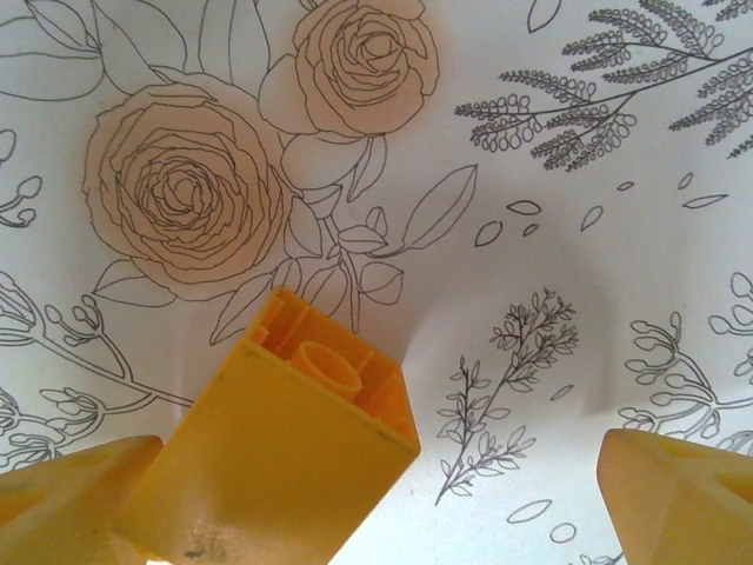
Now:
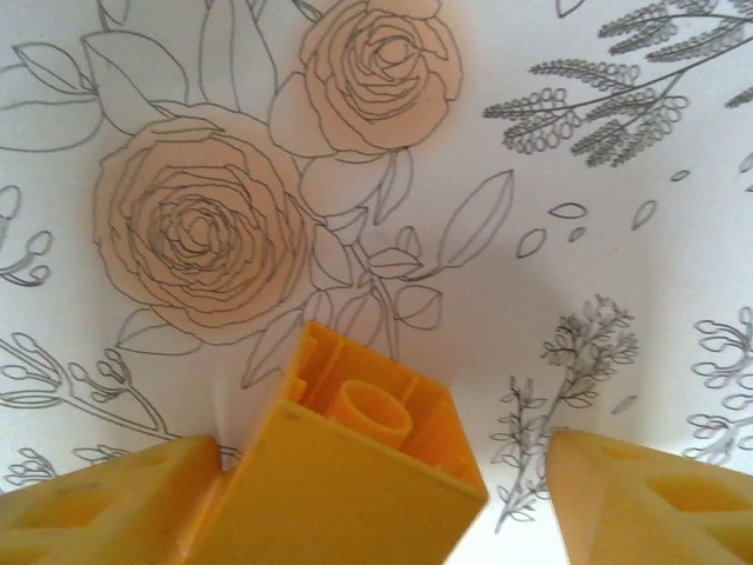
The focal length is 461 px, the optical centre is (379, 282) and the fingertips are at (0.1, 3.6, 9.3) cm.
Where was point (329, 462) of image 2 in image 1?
[285, 400]
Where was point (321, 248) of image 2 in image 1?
[296, 219]
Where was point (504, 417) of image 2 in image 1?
[451, 394]
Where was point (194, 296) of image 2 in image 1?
[173, 252]
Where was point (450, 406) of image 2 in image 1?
[399, 379]
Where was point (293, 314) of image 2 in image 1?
[264, 279]
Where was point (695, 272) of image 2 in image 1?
[634, 275]
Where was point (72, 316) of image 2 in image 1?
[53, 260]
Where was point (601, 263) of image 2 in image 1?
[551, 258]
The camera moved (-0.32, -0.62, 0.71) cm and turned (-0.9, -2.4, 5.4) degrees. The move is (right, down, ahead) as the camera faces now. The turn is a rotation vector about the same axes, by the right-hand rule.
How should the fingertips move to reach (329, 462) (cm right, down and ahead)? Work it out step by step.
Same point in image 1: (285, 400)
Lens distortion: small
Corrected for the turn = (285, 400) rotated by (0.9, 2.4, -5.4) degrees = (316, 399)
Shift in y = 399 - 462 = -63 px
Pixels from centre = 399 - 282 = 117 px
Depth = (focal length * move down - pixels from centre * move ahead) / shift = (461 * (-0.62) - 117 * 0.71) / (-63) = (-285.82 - 83.07) / (-63) = -368.89 / (-63) = 5.9 cm
Right of the camera = (x - centre x) * depth / focal length = (329 - 379) * 5.9 / 461 = -0.6 cm
Down from the camera = (y - centre y) * depth / focal length = (462 - 282) * 5.9 / 461 = 2.3 cm
Offset = (right, down, depth) - fingertips = (-0.6, 2.3, 5.9) - (0.1, 3.6, 9.3) = (-0.7, -1.3, -3.4) cm
Between the fingers? no
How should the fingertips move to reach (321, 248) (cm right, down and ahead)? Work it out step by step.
Same point in image 1: (296, 219)
Lens distortion: small
Corrected for the turn = (296, 219) rotated by (0.9, 2.4, -5.4) degrees = (310, 219)
Shift in y = 219 - 248 = -29 px
Pixels from centre = 219 - 282 = -63 px
Depth = (focal length * move down - pixels from centre * move ahead) / shift = (461 * (-0.62) - (-63) * 0.71) / (-29) = (-285.82 - (-44.73)) / (-29) = -241.09 / (-29) = 8.3 cm
Right of the camera = (x - centre x) * depth / focal length = (321 - 379) * 8.3 / 461 = -1.0 cm
Down from the camera = (y - centre y) * depth / focal length = (248 - 282) * 8.3 / 461 = -0.6 cm
Offset = (right, down, depth) - fingertips = (-1.0, -0.6, 8.3) - (0.1, 3.6, 9.3) = (-1.1, -4.2, -1.0) cm
Between the fingers? no
